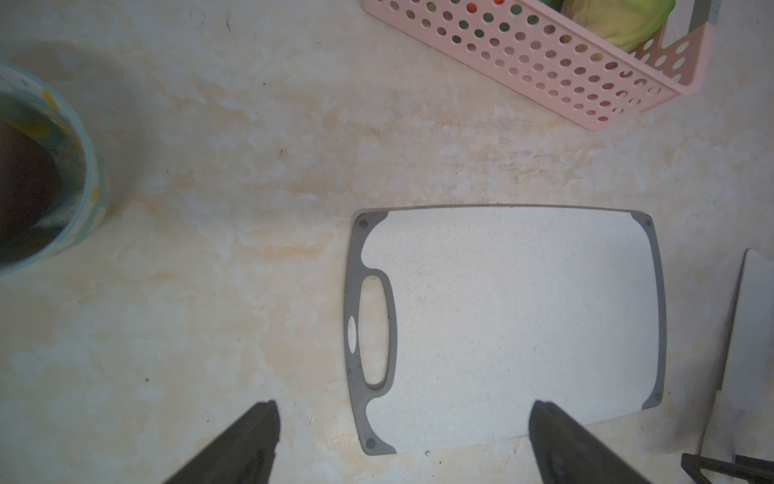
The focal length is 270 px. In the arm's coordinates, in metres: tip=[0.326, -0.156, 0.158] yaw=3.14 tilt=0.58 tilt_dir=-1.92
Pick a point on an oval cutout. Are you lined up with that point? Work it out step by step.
Oval cutout: pixel (372, 318)
Going straight down, the gripper lands at: (356, 323)
Offset right in the image ≈ 0.014 m
Offset up in the image ≈ 0.003 m
Image right, in the arm's axes = (cos(yaw), sin(yaw)) = (cos(3.14), sin(3.14)) = (-1.000, 0.002)
Image up, in the arm's axes = (-sin(yaw), cos(yaw)) = (-0.002, -1.000)
Move = offset right × image right + offset up × image up = 0.014 × (-1.000, 0.002) + 0.003 × (-0.002, -1.000) = (-0.014, -0.003) m
New position = tip + move = (0.326, -0.156) + (-0.014, -0.003) = (0.312, -0.159) m
Length of the move = √((-0.014)² + (-0.003)²) = 0.014 m
Lined up (within 0.02 m)? 0.014 < 0.02, so yes
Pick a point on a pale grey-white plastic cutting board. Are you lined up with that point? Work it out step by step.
Pale grey-white plastic cutting board: pixel (525, 293)
Going straight down, the gripper lands at: (356, 323)
Offset right in the image ≈ 0.164 m
Offset up in the image ≈ 0.020 m
Image right, in the arm's axes = (cos(yaw), sin(yaw)) = (cos(3.14), sin(3.14)) = (-1.000, 0.002)
Image up, in the arm's axes = (-sin(yaw), cos(yaw)) = (-0.002, -1.000)
Move = offset right × image right + offset up × image up = 0.164 × (-1.000, 0.002) + 0.020 × (-0.002, -1.000) = (-0.164, -0.020) m
New position = tip + move = (0.326, -0.156) + (-0.164, -0.020) = (0.162, -0.176) m
Length of the move = √((-0.164)² + (-0.020)²) = 0.165 m
Lined up (within 0.02 m)? 0.165 ≥ 0.02, so no
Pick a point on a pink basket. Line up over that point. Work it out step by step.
Pink basket: pixel (517, 41)
Going straight down, the gripper lands at: (356, 323)
Offset right in the image ≈ 0.122 m
Offset up in the image ≈ 0.212 m
Image right, in the arm's axes = (cos(yaw), sin(yaw)) = (cos(3.14), sin(3.14)) = (-1.000, 0.002)
Image up, in the arm's axes = (-sin(yaw), cos(yaw)) = (-0.002, -1.000)
Move = offset right × image right + offset up × image up = 0.122 × (-1.000, 0.002) + 0.212 × (-0.002, -1.000) = (-0.122, -0.212) m
New position = tip + move = (0.326, -0.156) + (-0.122, -0.212) = (0.204, -0.368) m
Length of the move = √((-0.122)² + (-0.212)²) = 0.245 m
Lined up to begin with (within 0.02 m)? 0.245 ≥ 0.02, so no
